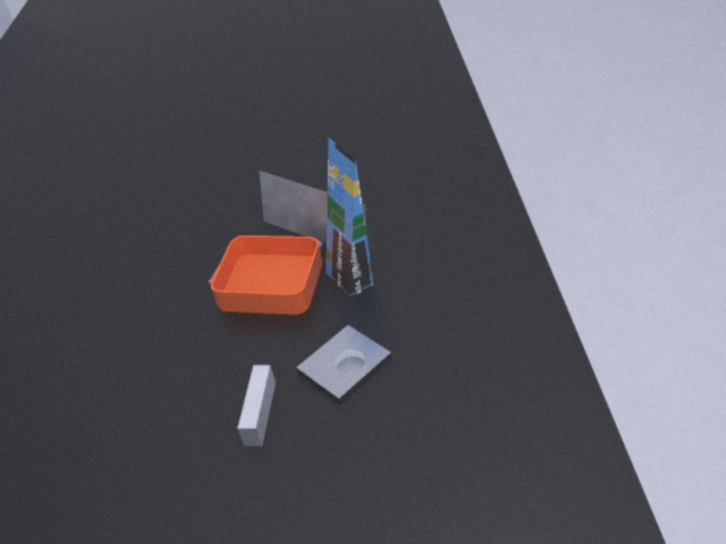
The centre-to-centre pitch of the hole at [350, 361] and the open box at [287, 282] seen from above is 16.7 centimeters.
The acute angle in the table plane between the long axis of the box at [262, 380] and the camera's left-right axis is 85°.
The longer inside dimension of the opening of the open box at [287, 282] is 10.4 centimeters.
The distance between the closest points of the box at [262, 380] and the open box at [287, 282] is 9.6 centimeters.
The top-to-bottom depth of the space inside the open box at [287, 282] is 2.8 centimeters.
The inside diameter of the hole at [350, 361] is 3.0 centimeters.
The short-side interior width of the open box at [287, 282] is 9.3 centimeters.
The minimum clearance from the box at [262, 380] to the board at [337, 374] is 2.4 centimeters.
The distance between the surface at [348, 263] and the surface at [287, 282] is 9.0 centimeters.
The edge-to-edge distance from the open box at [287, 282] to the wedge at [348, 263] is 0.7 centimeters.
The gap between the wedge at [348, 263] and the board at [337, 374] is 5.2 centimeters.
